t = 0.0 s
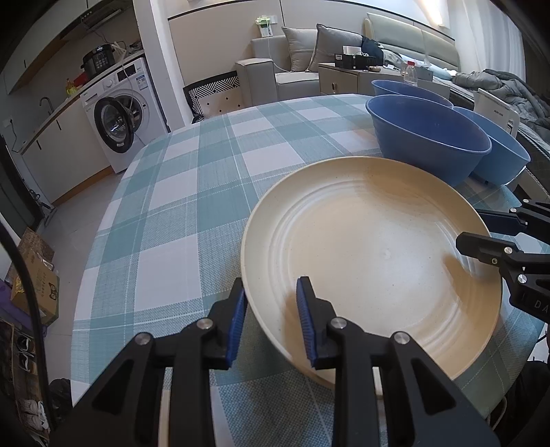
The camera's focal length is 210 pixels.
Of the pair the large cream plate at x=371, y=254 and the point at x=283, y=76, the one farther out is the point at x=283, y=76.
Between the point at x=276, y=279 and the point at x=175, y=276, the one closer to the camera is the point at x=276, y=279.
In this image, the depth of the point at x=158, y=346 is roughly 6.1 centimetres.
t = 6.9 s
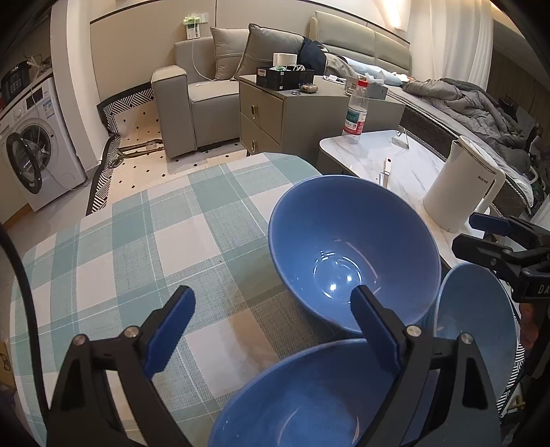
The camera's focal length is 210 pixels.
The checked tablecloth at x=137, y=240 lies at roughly 25.1 centimetres from the camera.
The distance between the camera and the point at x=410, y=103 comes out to 103.8 centimetres.
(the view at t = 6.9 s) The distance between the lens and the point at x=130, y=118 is 130.4 centimetres.
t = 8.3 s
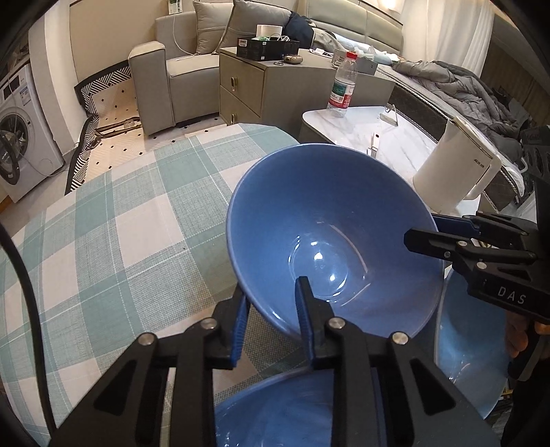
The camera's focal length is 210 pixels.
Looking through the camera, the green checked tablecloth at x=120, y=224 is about 20.6 centimetres away.
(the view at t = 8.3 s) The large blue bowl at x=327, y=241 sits 20.2 centimetres from the camera.
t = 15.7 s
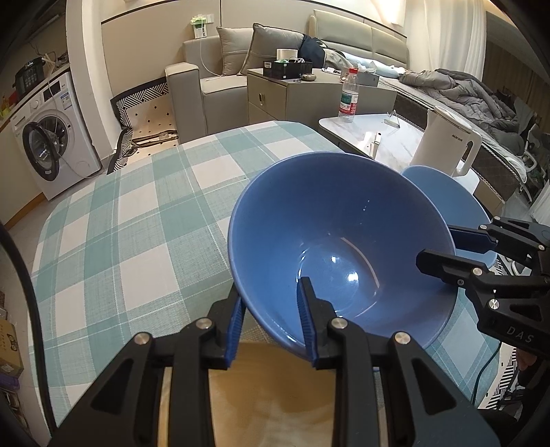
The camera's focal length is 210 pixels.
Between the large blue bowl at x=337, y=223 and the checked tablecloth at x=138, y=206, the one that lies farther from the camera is the checked tablecloth.
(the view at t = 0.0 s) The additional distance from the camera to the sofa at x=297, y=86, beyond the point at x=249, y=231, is 102.1 centimetres.
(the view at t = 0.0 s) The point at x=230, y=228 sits 21.1 centimetres from the camera.
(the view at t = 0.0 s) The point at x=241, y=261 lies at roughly 12.3 centimetres from the camera.
